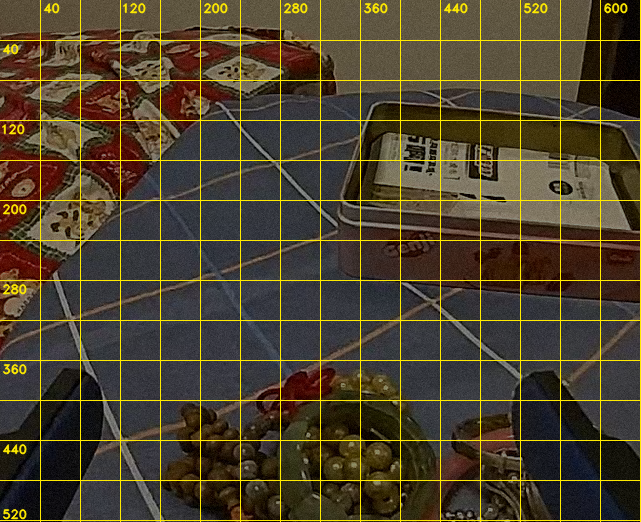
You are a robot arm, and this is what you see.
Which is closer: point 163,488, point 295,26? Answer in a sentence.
In this photo, of point 163,488 and point 295,26, the one closer to the camera is point 163,488.
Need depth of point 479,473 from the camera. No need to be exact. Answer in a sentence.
The depth of point 479,473 is 238 mm.
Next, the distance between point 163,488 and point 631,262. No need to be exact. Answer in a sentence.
The segment joining point 163,488 and point 631,262 has a length of 270 mm.
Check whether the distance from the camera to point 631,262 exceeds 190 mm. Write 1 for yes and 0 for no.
1
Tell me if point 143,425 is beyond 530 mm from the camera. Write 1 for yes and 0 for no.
0
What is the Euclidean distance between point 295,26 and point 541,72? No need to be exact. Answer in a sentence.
The direct distance between point 295,26 and point 541,72 works out to 701 mm.
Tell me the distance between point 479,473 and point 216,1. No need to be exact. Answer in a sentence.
Measured in 3D, the distance from point 479,473 to point 216,1 is 1628 mm.
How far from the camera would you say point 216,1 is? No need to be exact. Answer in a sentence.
The camera is separated from point 216,1 by 1575 mm.
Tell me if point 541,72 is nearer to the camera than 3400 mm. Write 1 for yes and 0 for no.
1
